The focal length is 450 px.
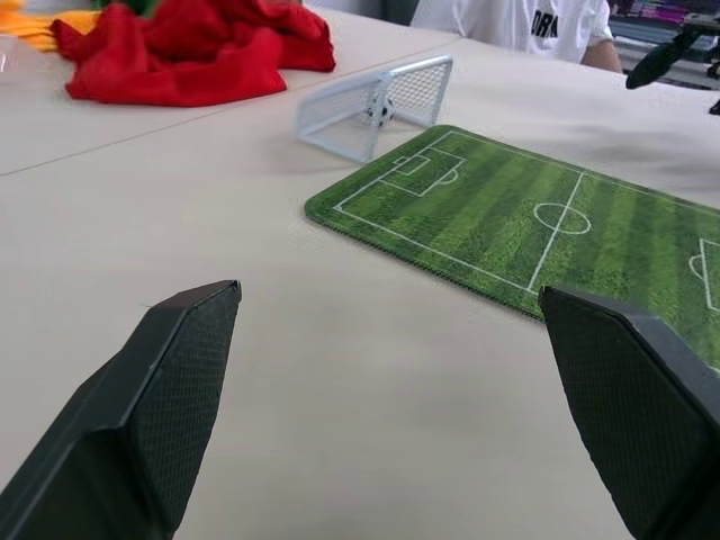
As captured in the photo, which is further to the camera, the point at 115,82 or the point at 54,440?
the point at 115,82

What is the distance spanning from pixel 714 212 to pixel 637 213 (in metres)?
0.064

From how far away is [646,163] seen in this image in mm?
359

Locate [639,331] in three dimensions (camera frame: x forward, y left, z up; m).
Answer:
(0.069, -0.044, -0.009)

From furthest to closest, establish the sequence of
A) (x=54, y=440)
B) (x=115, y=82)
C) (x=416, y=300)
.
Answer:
(x=115, y=82)
(x=416, y=300)
(x=54, y=440)

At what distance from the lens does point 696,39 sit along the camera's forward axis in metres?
0.358

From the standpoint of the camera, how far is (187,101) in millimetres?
340

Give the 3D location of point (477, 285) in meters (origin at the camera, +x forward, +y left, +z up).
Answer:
(0.196, -0.052, -0.006)

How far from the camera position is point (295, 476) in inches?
4.55

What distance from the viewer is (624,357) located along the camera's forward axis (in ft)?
0.230

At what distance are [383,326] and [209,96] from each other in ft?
0.896

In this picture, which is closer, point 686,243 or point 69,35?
point 686,243

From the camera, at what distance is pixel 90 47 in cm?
39.2

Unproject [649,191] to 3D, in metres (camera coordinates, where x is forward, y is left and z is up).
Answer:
(0.307, -0.203, 0.056)

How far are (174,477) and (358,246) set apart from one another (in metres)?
0.161

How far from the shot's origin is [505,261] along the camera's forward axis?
0.214m

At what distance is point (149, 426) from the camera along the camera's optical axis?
0.060 meters

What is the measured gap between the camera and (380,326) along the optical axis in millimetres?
176

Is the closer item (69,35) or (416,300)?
(416,300)

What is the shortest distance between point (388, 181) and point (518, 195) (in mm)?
82

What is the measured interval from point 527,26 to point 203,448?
3.863 feet

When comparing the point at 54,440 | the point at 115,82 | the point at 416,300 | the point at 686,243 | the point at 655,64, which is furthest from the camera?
the point at 655,64

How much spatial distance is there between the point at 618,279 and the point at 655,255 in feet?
0.137
